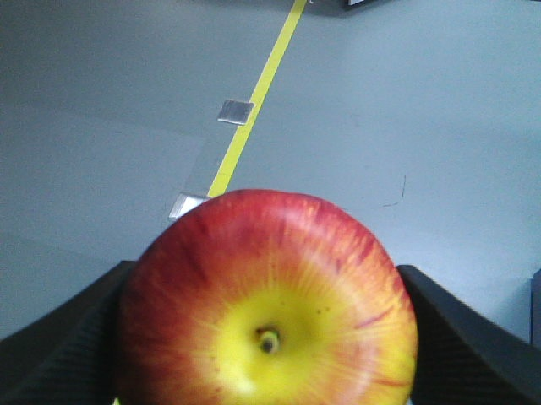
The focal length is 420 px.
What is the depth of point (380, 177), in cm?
136.6
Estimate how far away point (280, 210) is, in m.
0.101
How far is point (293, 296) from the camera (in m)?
0.096
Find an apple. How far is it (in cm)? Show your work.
Location: (267, 299)
Edge pixels: (121, 297), (408, 297)
Size in pixels = 408 - 121 = 287 px
Real size ~ 7.1 cm
Depth = focal length * real size / size in pixels = 420 * 7.1 / 287 = 10.4 cm
